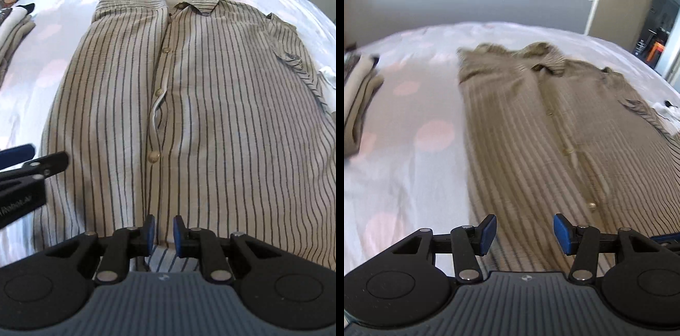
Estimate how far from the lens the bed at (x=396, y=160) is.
Approximately 23.1cm.
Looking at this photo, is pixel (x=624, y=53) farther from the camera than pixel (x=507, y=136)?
yep
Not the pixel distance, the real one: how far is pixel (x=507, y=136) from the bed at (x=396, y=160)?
roughly 16.1cm
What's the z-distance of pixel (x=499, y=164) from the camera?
24.1cm or so.
